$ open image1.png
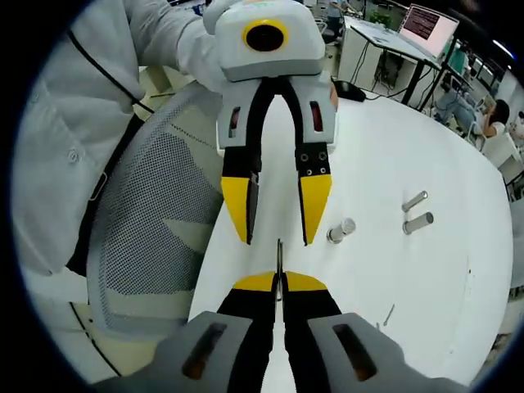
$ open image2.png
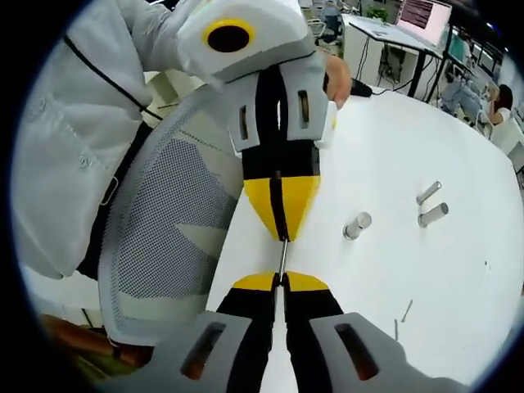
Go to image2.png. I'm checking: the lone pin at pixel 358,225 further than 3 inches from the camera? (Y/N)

Y

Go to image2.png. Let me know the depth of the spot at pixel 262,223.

10.5 inches

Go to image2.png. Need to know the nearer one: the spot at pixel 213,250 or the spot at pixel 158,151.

the spot at pixel 158,151

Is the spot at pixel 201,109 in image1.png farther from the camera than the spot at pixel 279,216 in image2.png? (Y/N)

Y

